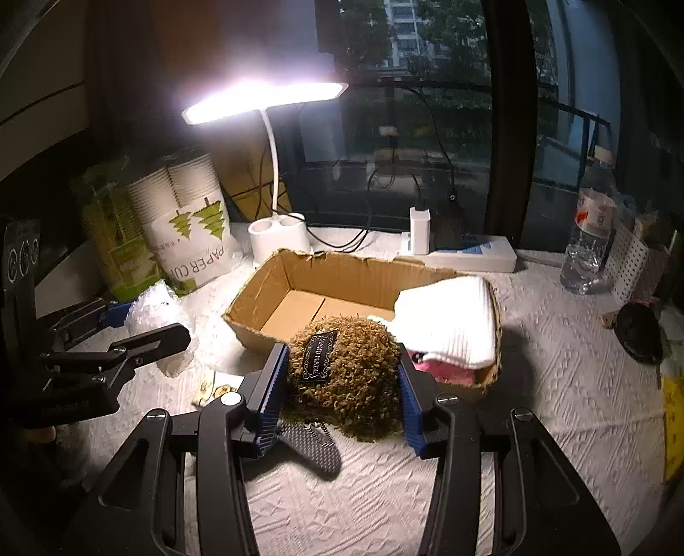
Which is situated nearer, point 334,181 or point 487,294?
point 487,294

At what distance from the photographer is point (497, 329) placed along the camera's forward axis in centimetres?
19.6

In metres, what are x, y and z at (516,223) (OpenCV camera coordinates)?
(0.341, -0.106, 0.412)

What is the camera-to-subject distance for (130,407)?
0.727 ft

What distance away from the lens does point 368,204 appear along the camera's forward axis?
0.55 metres

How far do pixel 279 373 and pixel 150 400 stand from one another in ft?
0.89

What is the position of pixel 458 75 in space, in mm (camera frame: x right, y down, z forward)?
(221, -375, 337)

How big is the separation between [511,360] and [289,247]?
0.35m

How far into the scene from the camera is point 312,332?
4.72 inches

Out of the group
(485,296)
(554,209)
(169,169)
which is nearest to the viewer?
(485,296)

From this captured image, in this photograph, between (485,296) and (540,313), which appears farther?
(540,313)

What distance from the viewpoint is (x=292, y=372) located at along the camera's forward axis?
107mm

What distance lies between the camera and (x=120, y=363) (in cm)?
10.0

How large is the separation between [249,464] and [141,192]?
369 millimetres

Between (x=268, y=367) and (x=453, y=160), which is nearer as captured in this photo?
(x=268, y=367)

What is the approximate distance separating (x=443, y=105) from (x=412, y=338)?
17.12 inches

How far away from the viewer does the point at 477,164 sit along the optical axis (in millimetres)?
432

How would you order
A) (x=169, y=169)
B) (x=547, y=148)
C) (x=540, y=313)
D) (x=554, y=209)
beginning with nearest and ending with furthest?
(x=540, y=313) → (x=169, y=169) → (x=547, y=148) → (x=554, y=209)

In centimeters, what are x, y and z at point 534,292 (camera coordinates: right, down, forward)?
(28.6, 2.0, 30.6)

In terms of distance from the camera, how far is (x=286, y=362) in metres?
0.11

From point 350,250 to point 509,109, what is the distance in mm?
383

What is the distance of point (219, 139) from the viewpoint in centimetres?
41.3

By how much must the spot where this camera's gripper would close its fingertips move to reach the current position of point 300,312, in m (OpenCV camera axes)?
(-0.050, 0.007, 0.203)

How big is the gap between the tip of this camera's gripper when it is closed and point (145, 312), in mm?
132

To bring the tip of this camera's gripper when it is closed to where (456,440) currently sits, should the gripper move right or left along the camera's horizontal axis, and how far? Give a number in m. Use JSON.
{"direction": "right", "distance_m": 0.031}

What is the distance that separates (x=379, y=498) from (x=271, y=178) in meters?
0.52

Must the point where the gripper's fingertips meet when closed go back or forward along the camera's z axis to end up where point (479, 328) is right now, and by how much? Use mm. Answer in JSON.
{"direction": "forward", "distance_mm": 72}
